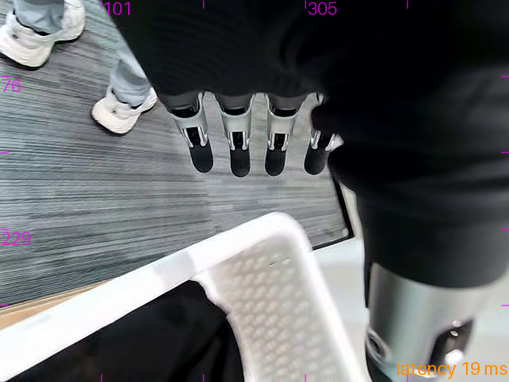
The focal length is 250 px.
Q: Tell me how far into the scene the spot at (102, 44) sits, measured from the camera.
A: I'd say 651 mm.
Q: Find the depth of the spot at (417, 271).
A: Roughly 66 mm from the viewpoint.
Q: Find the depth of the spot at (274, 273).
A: Somewhere near 265 mm.
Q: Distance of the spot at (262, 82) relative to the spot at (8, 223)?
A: Around 639 mm.
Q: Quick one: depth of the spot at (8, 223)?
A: 478 mm, roughly.
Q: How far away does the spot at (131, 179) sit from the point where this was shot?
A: Roughly 647 mm.
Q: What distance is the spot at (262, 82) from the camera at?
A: Roughly 72 mm.
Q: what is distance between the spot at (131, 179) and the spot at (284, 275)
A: Roughly 548 mm in a straight line.
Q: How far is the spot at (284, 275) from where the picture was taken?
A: 260 mm.
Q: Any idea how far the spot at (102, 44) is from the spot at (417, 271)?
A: approx 867 mm
